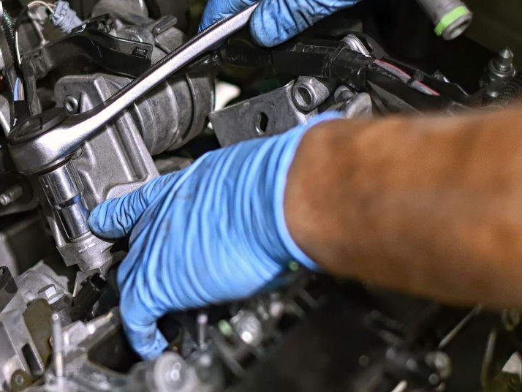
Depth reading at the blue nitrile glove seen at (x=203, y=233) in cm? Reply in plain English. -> The depth is 65.0 cm.
